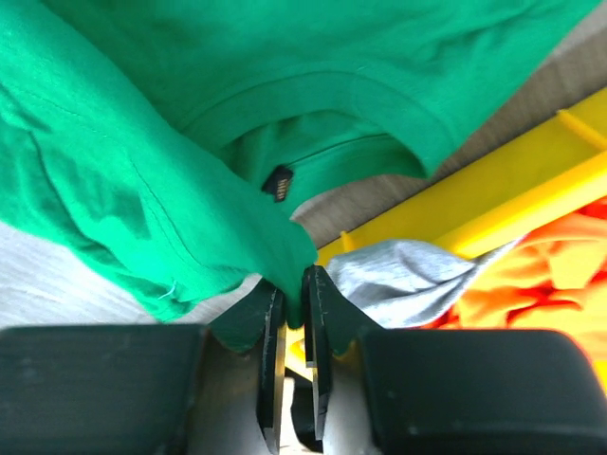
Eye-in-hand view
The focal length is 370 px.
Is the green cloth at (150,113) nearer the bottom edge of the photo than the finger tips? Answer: no
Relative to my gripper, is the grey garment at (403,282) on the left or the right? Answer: right
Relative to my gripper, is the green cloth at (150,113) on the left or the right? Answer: left
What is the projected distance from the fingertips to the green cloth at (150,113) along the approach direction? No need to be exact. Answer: around 4 cm
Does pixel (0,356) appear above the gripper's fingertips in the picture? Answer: no
